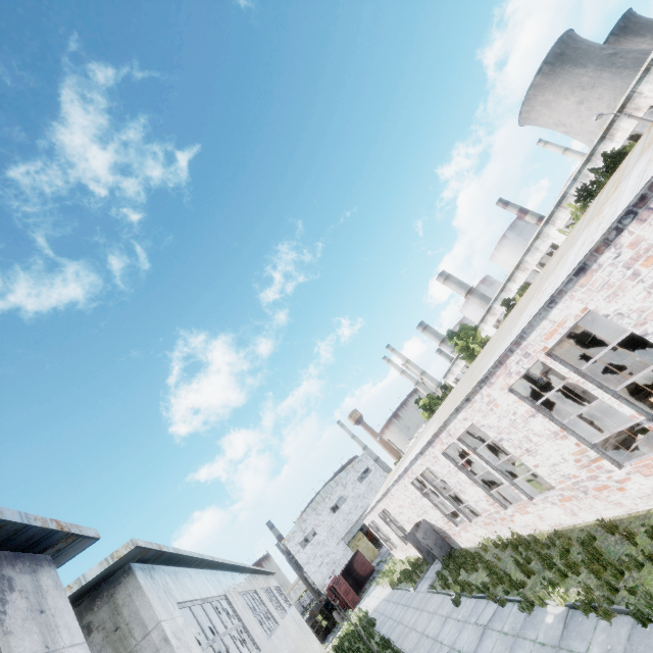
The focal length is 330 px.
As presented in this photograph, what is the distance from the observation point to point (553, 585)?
9234 mm

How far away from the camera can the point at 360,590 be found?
39531mm

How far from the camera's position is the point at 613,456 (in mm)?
8680

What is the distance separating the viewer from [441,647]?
12742 mm

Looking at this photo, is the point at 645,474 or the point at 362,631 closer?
the point at 645,474

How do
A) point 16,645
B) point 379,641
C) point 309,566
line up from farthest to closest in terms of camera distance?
point 309,566 > point 379,641 > point 16,645

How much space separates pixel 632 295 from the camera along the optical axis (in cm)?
619

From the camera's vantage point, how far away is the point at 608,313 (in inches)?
262

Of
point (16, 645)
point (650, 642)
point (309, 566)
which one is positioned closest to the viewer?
point (16, 645)

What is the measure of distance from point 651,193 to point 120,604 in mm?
11990

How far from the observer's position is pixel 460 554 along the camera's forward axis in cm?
1716

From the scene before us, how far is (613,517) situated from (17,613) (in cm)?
1329

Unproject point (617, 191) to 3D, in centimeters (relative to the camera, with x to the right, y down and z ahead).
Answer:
(639, -296, 716)

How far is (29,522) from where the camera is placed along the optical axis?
4.00 m

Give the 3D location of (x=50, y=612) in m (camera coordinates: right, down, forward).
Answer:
(-3.38, 3.51, 4.00)

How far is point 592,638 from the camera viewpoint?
7.22 metres

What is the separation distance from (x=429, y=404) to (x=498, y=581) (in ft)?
103

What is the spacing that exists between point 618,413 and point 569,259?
22.4 feet

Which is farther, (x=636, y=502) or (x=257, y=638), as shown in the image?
(x=257, y=638)

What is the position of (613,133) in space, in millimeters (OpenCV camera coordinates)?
(25868, -17414, 29406)

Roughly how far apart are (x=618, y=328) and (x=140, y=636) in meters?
22.2

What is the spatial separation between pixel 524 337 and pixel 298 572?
5844 cm

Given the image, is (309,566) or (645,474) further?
(309,566)
